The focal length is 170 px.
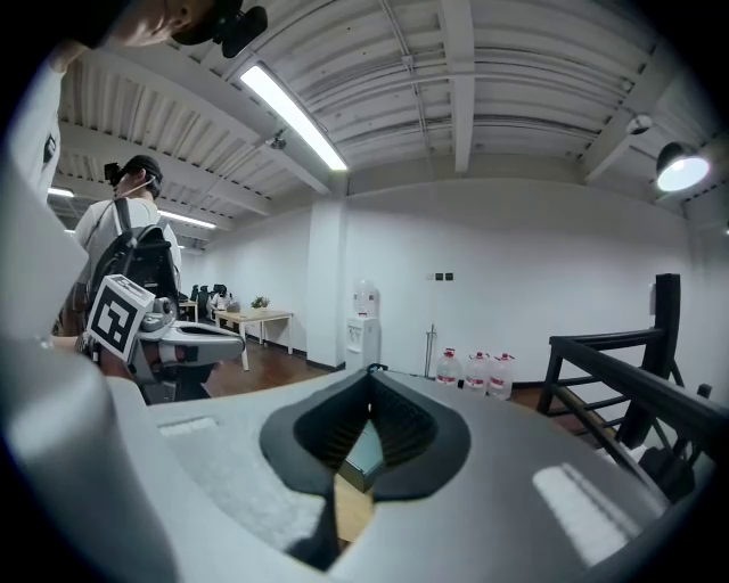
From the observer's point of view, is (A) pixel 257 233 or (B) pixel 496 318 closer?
(B) pixel 496 318

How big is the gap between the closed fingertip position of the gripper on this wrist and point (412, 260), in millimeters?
1979

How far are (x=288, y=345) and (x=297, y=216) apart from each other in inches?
85.54

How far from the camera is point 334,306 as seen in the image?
211.5cm

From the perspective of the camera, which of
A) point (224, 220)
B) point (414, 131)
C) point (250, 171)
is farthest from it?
point (224, 220)

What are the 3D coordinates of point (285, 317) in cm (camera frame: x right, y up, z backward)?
(-131.9, -45.6, -250.5)

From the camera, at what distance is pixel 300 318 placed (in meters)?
2.590

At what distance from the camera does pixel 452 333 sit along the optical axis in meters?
1.794

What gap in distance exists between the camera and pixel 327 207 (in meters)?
2.194

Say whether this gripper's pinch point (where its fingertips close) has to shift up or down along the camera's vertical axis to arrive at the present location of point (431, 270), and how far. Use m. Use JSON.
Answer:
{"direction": "up", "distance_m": 0.256}

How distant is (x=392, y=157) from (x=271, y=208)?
7.924 ft

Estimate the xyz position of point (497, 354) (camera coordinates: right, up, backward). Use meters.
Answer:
(1.422, -0.745, -1.584)

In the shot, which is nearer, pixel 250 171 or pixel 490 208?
pixel 490 208

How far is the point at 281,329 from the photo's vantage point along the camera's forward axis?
2.761 metres

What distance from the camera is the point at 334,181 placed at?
2.172m

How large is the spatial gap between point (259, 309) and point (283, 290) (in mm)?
496

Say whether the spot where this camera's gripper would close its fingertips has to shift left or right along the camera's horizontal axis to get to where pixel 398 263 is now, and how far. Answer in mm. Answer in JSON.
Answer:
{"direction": "right", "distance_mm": 352}

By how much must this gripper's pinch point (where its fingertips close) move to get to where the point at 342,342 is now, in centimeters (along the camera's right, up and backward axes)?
(-35.7, -67.0, -210.1)

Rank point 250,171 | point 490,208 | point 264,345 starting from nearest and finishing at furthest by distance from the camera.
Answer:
point 490,208 < point 250,171 < point 264,345

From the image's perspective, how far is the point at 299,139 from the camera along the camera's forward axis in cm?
150.5

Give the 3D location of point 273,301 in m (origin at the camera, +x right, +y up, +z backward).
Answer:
(-1.706, -0.235, -2.820)

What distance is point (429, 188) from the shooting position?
1872 millimetres

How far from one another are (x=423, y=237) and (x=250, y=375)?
8.985ft

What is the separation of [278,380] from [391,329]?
151.6 cm

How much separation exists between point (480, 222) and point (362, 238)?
1.437 meters

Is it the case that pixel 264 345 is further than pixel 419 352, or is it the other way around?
pixel 264 345

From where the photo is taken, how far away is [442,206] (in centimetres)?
183.1
